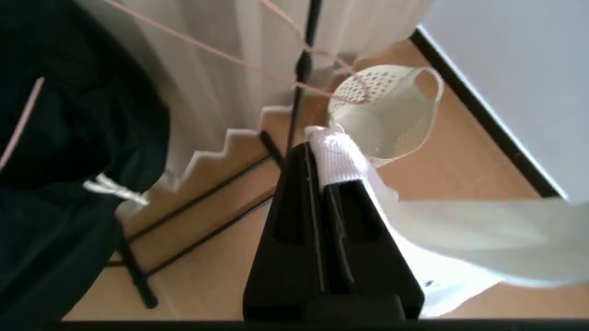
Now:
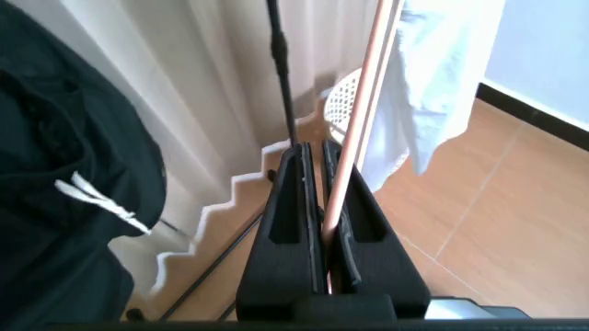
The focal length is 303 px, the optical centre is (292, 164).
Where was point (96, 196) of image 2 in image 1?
[112, 187]
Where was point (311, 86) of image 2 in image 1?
[330, 65]
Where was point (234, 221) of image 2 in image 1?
[222, 169]
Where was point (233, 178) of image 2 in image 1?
[228, 130]
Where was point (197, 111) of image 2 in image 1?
[211, 72]
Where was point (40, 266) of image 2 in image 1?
[62, 237]
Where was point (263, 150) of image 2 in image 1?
[263, 109]
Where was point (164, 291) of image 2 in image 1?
[143, 215]
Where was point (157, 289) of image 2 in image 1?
[137, 211]
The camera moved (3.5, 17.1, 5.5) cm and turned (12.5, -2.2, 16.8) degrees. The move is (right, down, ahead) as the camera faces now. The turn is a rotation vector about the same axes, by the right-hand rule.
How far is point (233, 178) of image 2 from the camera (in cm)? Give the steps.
Same point in image 1: (228, 130)
Lens distortion: small
With the camera's turn undone = (228, 130) rotated by (-12.5, 2.2, -16.8) degrees = (242, 214)
Disparity in y = 214 - 178 = 36 px
Pixels from centre = 214 - 164 = 50 px
Depth = (focal length · move down - pixels from centre · move ahead) / disparity = (303 · 17.1 - 50 · 5.5) / 36 = (5181.3 - 275) / 36 = 4906.3 / 36 = 136.3 cm
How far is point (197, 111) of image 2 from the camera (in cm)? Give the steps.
Same point in image 1: (211, 72)
Lens distortion: small
With the camera's turn undone = (211, 72) rotated by (-12.5, 2.2, -16.8) degrees = (213, 165)
Disparity in y = 165 - 111 = 54 px
Pixels from centre = 165 - 164 = 1 px
Depth = (focal length · move down - pixels from centre · move ahead) / disparity = (303 · 17.1 - 1 · 5.5) / 54 = (5181.3 - 5.5) / 54 = 5175.8 / 54 = 95.8 cm
